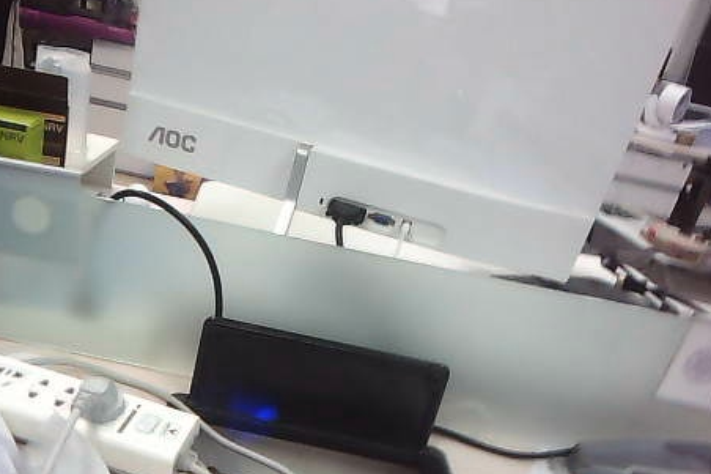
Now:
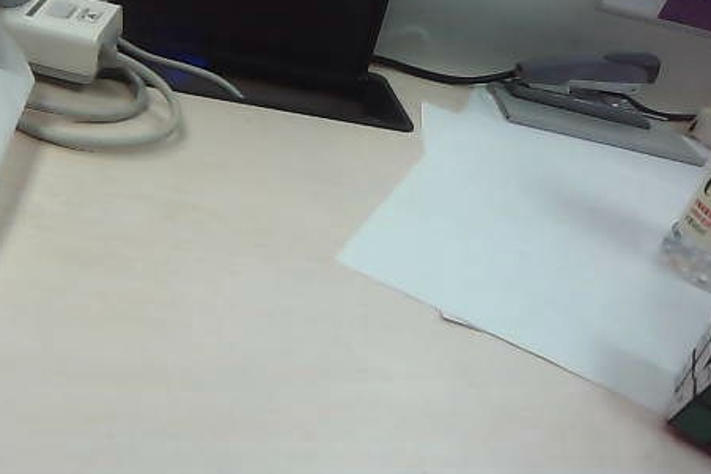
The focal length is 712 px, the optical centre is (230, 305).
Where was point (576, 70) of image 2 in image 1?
[638, 458]
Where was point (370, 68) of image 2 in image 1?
[430, 441]
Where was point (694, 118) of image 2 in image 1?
out of view
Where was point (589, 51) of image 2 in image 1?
[649, 433]
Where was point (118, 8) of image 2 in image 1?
[196, 419]
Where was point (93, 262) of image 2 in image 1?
out of view
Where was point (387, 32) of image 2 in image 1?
[446, 405]
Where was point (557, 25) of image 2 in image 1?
[614, 410]
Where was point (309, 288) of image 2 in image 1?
out of view
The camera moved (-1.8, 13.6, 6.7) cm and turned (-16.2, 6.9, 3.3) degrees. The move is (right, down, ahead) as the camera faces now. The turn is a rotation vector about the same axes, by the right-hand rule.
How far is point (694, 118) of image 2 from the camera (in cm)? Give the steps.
Match in image 1: out of view, so can't triangulate
Depth by eye ≈ 71.0 cm
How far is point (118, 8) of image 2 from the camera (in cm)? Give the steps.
Match in image 1: (196, 419)
Lens distortion: small
Corrected for the turn = (196, 419) rotated by (16.2, -6.9, -3.3) degrees = (110, 221)
Shift in y = 221 - 8 = 213 px
Pixels from centre = 221 - 305 = -84 px
Depth = (focal length · move down - pixels from centre · move ahead) / shift = (712 · 13.6 - (-84) · 6.7) / 213 = (9683.2 - (-562.8)) / 213 = 10246 / 213 = 48.1 cm
